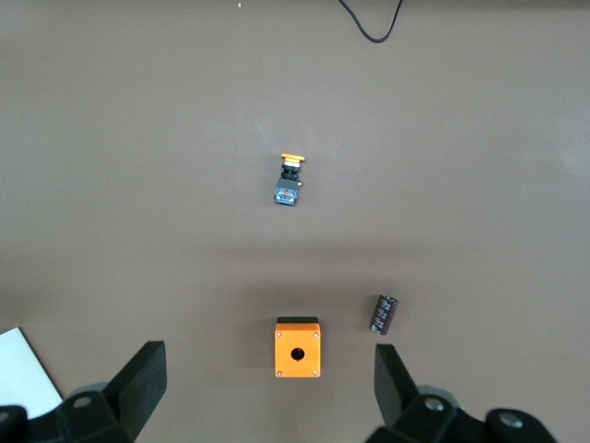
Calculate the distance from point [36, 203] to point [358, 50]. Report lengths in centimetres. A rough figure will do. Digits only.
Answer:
60
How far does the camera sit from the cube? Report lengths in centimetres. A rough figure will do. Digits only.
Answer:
57
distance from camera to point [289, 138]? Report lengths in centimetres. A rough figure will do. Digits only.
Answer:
59
